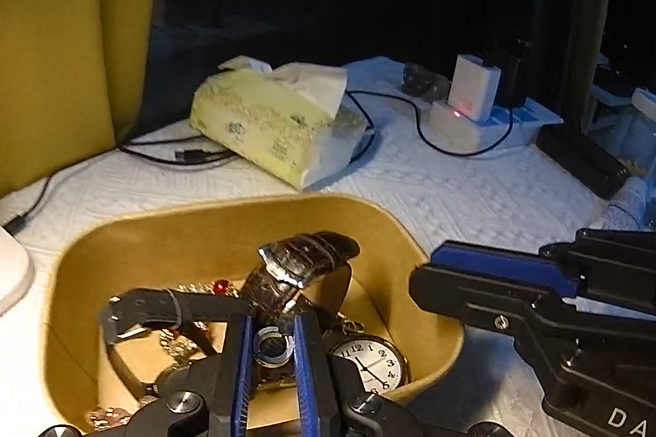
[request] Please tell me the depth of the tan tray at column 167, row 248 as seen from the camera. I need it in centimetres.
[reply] 20.2 cm
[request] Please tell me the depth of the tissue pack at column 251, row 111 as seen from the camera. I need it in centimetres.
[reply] 29.2 cm
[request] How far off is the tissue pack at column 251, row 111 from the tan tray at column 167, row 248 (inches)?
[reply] 5.3 in
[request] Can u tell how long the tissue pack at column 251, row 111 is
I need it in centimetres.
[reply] 12.6 cm
